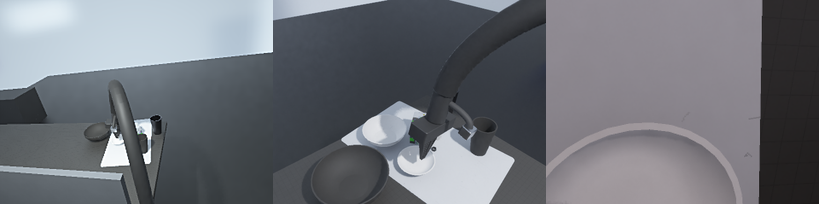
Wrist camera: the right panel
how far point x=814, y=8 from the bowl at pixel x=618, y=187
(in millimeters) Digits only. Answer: 128
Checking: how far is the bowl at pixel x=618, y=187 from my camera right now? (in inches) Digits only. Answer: 7
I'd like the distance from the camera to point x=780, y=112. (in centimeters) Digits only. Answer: 20
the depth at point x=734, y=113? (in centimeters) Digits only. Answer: 19
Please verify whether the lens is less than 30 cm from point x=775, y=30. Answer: yep
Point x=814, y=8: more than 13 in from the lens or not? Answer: nope
